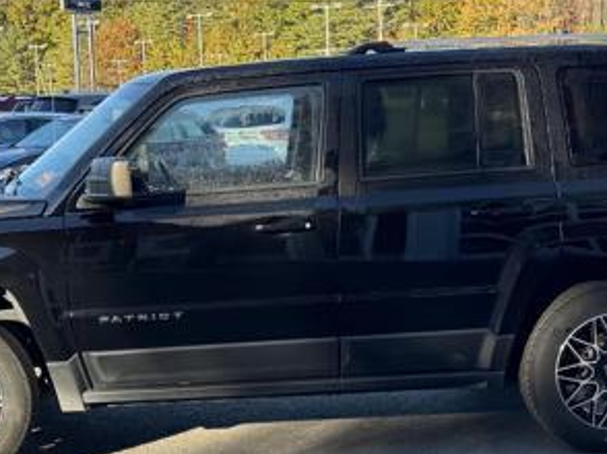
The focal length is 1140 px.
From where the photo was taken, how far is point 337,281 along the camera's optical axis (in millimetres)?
5296

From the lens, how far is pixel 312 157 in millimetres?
5352

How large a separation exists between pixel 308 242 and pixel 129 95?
1155 mm

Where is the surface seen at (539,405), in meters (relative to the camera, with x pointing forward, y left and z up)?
(5.49, -1.15, -0.87)

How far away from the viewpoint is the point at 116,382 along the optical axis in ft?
17.3

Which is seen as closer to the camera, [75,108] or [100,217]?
[100,217]

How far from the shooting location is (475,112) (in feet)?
18.0

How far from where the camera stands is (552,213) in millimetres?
5409

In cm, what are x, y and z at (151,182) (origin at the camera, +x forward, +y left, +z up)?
(529, 70, 20)

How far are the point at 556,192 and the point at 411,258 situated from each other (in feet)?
2.50

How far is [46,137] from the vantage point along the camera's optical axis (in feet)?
56.2

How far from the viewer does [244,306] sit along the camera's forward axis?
527 cm

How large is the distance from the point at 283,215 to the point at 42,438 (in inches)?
76.8

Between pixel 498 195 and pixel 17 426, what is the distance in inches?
97.9

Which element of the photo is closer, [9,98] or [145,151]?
[145,151]

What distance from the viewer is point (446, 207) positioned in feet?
17.5

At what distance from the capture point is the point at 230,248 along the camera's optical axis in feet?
17.1

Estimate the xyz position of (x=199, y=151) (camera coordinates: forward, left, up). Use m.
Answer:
(5.32, 0.48, 0.35)

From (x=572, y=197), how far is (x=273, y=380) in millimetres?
1665

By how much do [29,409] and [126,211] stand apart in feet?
3.38

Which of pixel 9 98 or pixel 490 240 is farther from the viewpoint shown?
pixel 9 98
